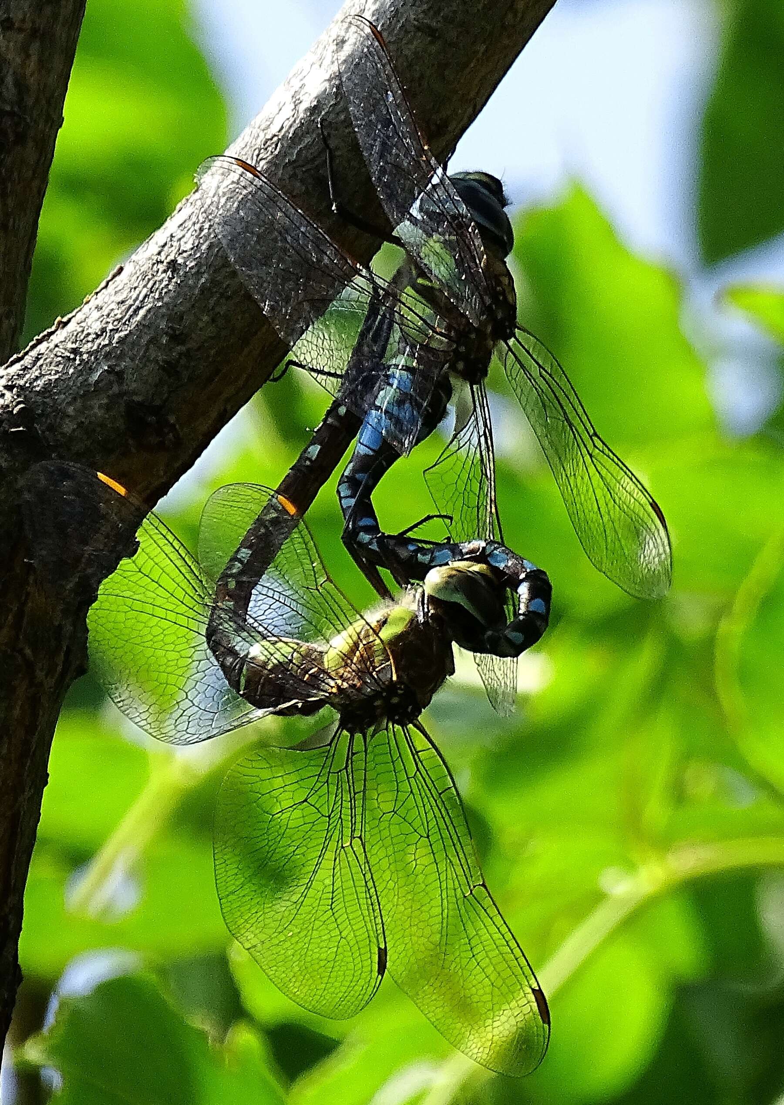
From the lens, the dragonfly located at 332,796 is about 8.2 inches away.
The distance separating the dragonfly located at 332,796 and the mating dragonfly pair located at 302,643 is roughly 0.7 inches.
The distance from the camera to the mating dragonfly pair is 7.9 inches.
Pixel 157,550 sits 7.4 inches from the camera.
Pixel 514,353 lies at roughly 8.5 inches from the camera.
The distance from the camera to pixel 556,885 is 9.5 inches.
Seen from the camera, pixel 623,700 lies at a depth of 9.4 inches.
